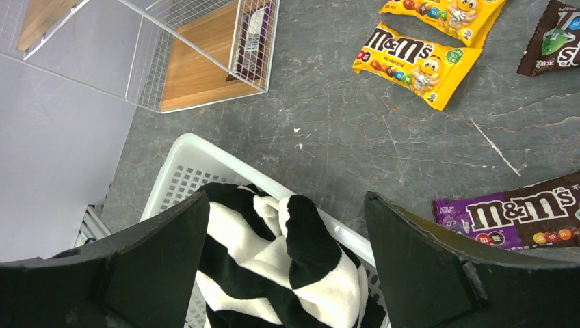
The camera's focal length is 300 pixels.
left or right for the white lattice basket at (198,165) left
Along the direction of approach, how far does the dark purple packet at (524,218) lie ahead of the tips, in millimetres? around 33 millimetres
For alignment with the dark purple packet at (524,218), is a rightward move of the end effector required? yes
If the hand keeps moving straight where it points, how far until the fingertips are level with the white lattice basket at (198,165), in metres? around 0.183 metres
